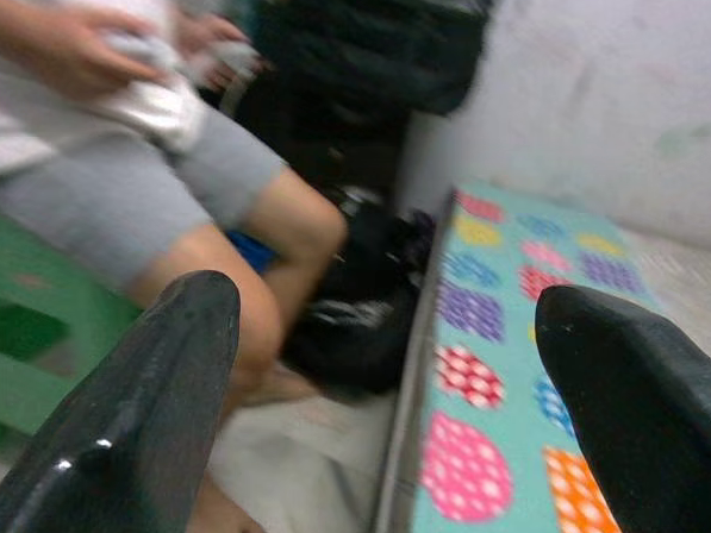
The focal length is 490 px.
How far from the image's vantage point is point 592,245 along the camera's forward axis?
1.184 metres

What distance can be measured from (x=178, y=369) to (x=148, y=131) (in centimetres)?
65.0

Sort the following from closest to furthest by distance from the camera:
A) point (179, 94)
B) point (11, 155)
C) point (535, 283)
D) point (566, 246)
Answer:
point (11, 155) < point (179, 94) < point (535, 283) < point (566, 246)

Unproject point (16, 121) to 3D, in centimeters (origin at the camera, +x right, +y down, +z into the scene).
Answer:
(-38.0, -16.2, 54.2)

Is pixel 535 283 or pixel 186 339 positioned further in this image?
pixel 535 283

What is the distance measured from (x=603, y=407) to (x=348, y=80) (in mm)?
1028

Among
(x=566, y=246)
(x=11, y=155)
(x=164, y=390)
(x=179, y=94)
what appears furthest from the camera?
(x=566, y=246)

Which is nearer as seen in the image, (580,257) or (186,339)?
(186,339)

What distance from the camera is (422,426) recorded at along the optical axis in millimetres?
561

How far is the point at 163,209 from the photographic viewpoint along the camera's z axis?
57.8 cm

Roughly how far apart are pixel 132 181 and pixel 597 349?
1.961ft

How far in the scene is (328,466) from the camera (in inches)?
39.49

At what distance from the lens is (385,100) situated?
1032mm

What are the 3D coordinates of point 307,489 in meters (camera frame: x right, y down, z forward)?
(-0.094, 0.442, 0.950)

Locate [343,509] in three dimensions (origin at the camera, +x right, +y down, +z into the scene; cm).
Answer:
(-2.3, 47.2, 92.8)

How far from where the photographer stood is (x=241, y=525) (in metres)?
0.825

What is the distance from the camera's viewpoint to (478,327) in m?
0.764

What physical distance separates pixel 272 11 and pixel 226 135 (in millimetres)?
391

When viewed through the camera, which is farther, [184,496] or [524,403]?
[524,403]

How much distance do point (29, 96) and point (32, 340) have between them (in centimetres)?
46.7

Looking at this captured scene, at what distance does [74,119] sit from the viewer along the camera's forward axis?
0.565 m

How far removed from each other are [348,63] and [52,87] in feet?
2.055

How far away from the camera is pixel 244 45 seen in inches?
30.05
